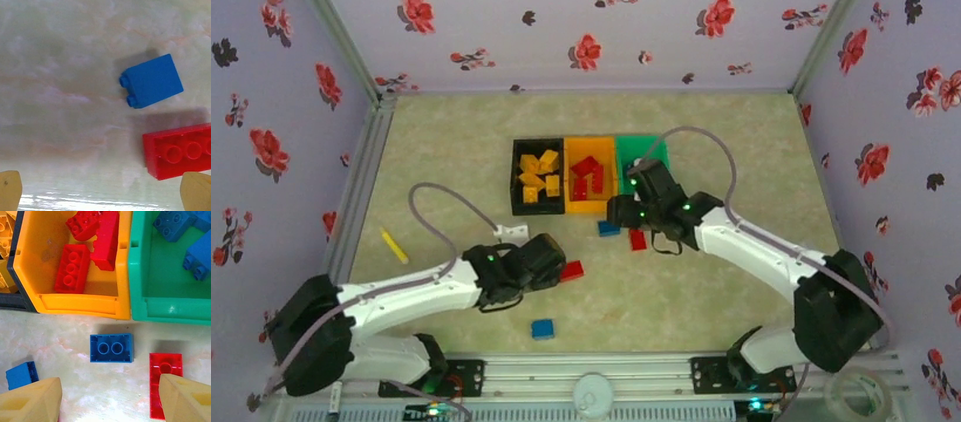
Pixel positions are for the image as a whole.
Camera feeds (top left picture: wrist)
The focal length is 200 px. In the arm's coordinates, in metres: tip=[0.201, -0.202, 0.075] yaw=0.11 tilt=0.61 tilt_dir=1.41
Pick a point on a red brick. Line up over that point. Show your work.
Red brick: pixel (189, 150)
Where the gripper would land: (86, 151)
Offset right in the picture ≈ 0.074 m
Offset up in the picture ≈ 0.003 m
Picture right, in the arm's axes = (cos(yaw), sin(yaw)) = (cos(0.11), sin(0.11)) = (0.994, 0.110)
Picture up, in the arm's axes = (-sin(yaw), cos(yaw)) = (-0.110, 0.994)
Move = offset right × picture right + offset up × picture up = 0.074 × (0.994, 0.110) + 0.003 × (-0.110, 0.994) = (0.073, 0.011) m
Target = tip + move = (0.201, -0.202) + (0.073, 0.011) = (0.274, -0.191) m
Length of the move = √(0.073² + 0.011²) = 0.074 m
Lined up to begin with (within 0.02 m)? 0.074 ≥ 0.02, so no
